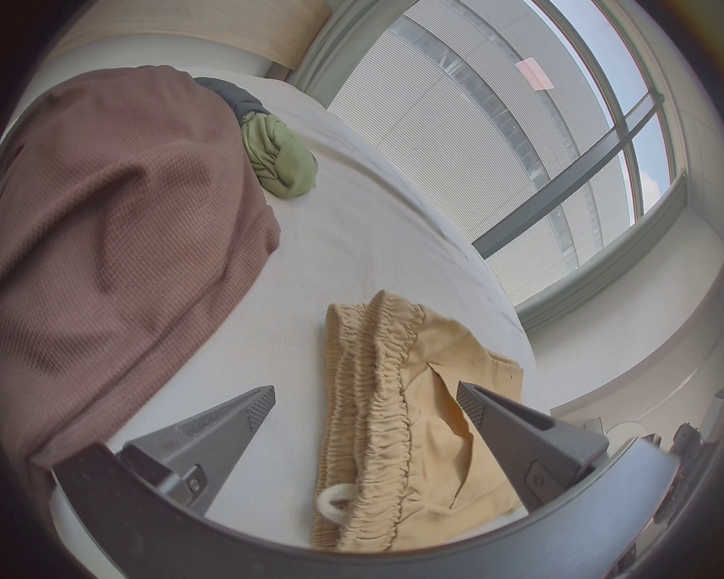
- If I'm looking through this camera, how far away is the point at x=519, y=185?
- approx. 0.984m
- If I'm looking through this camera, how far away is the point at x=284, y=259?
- approx. 0.151m
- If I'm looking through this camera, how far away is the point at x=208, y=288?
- approx. 0.093m
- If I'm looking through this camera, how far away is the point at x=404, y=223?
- approx. 0.388m
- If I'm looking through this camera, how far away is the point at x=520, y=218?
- approx. 1.060m
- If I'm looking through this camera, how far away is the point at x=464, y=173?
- approx. 1.014m
